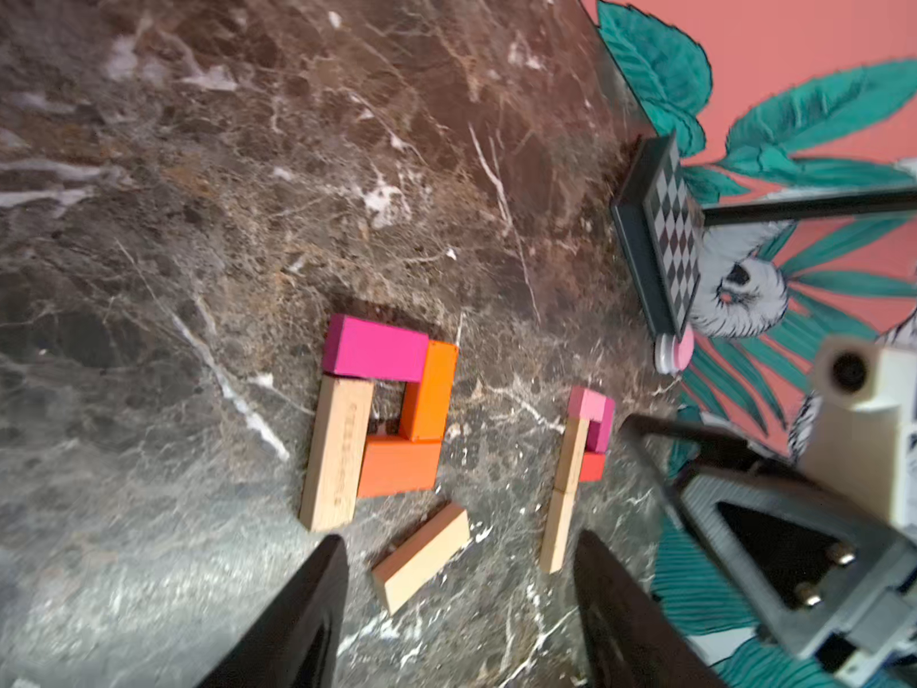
- the plain tan block at [407, 569], width
- Roughly 1.2 inches
- Can u tell how long the pink block at [369, 350] is
- Roughly 2.4 inches
- To pick up the pink block at [369, 350], how wide is it across?
- Roughly 1.1 inches
